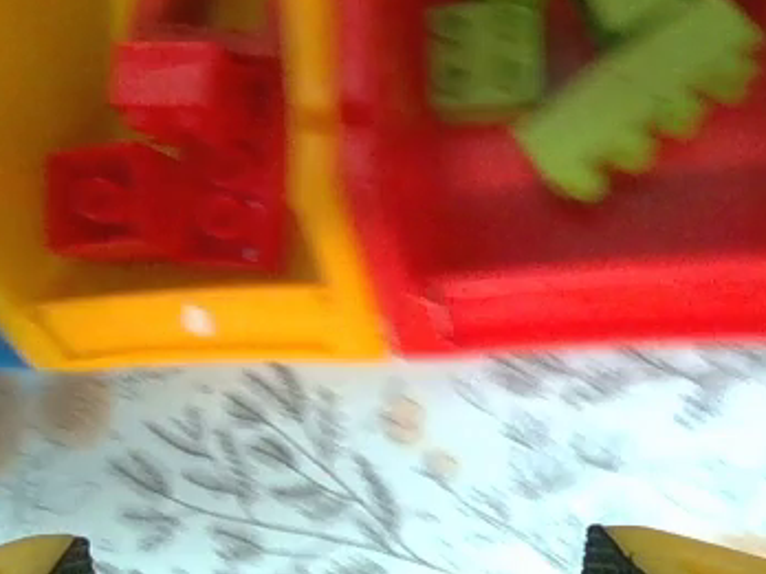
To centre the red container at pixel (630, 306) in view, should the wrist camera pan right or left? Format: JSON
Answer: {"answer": "right"}
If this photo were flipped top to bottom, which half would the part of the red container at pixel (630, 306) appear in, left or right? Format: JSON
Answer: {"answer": "right"}
